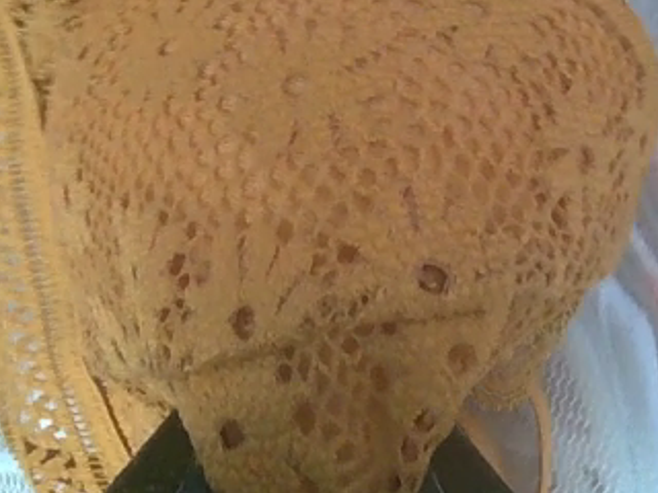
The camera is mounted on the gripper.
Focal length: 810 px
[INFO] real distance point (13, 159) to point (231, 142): 5 cm
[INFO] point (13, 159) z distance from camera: 12 cm
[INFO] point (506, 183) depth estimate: 9 cm
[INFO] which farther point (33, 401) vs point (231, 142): point (33, 401)
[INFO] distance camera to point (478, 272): 8 cm
